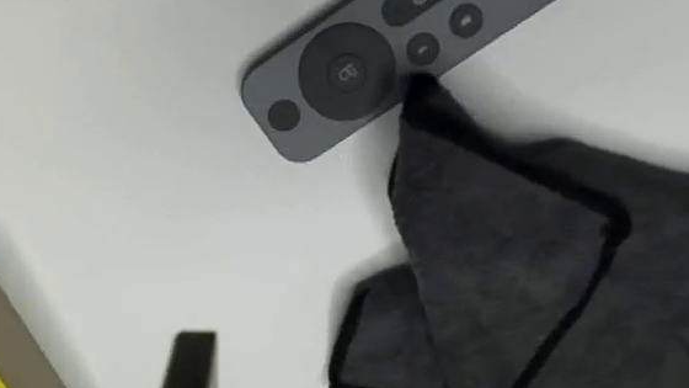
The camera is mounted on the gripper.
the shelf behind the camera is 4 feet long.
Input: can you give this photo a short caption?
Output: a grey remote control and a dark, folded cloth on a white surface.
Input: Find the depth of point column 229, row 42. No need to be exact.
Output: Around 36 cm
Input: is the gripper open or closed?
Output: can't tell for sure from this view
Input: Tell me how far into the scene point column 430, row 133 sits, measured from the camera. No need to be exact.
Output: Around 36 cm
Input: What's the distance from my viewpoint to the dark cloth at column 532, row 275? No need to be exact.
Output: Around 38 cm
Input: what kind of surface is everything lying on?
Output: it's all on a plain, smooth white surface.
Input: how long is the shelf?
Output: 4 feet
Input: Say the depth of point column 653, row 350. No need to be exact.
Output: Around 41 cm
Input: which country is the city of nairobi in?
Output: kenya
